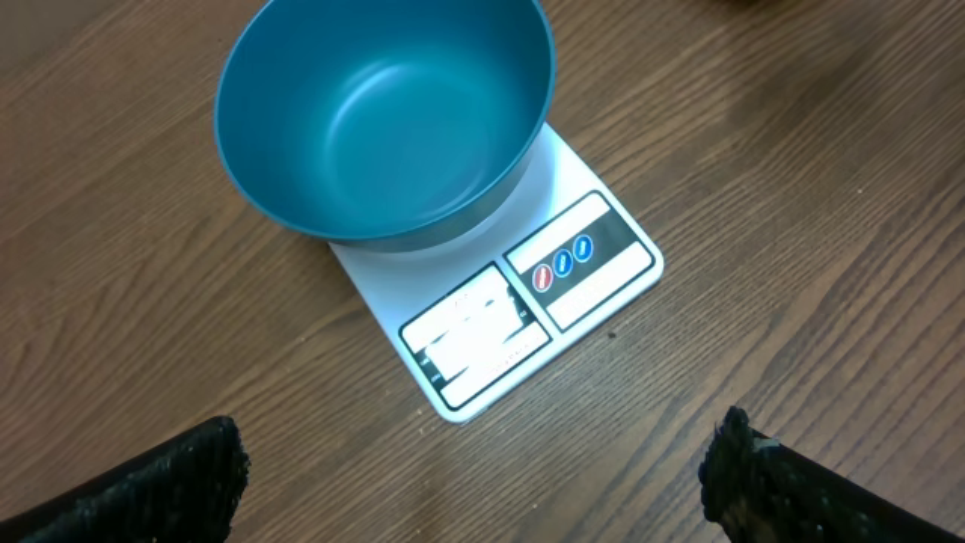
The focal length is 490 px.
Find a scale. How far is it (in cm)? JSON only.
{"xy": [487, 300], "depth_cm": 27.5}
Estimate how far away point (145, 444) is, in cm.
29.6
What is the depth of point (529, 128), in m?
0.25
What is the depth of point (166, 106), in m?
0.38
